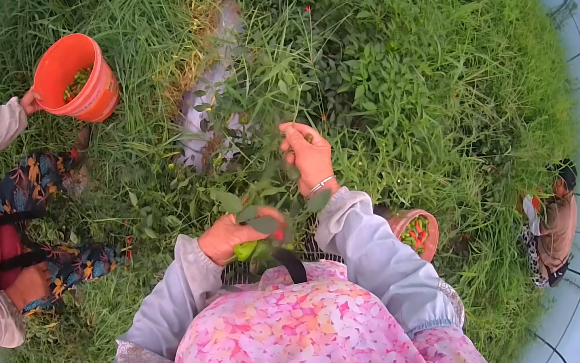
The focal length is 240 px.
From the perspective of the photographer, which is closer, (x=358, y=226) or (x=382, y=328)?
(x=382, y=328)

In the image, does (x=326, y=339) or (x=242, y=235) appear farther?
(x=242, y=235)

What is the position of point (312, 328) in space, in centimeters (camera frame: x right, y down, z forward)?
(2.5, 14.3, 20.4)

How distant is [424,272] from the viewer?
0.259 m

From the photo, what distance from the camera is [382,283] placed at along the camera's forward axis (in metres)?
0.293

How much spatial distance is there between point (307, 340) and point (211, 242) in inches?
7.99

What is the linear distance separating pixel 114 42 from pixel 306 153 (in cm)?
106.9

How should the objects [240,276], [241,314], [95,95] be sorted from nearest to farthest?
[241,314]
[240,276]
[95,95]

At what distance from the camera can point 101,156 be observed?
928 mm

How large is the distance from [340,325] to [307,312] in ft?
0.133

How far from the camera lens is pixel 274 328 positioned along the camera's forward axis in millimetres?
218

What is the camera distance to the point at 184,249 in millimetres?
316

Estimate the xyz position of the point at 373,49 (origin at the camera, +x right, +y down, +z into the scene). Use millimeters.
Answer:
(307, -462, 737)

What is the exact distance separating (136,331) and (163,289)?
0.079 m

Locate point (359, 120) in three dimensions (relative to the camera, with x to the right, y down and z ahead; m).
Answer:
(0.309, -0.263, 1.008)

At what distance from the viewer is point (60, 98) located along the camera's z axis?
2.081 feet

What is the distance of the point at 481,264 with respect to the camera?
3.424 ft

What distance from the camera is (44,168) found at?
554mm

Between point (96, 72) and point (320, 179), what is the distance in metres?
0.796

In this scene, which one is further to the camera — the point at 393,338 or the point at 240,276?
the point at 240,276

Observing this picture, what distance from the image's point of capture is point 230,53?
39.39 inches

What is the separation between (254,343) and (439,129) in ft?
3.060

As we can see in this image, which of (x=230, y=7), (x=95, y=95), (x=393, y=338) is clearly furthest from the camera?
(x=230, y=7)
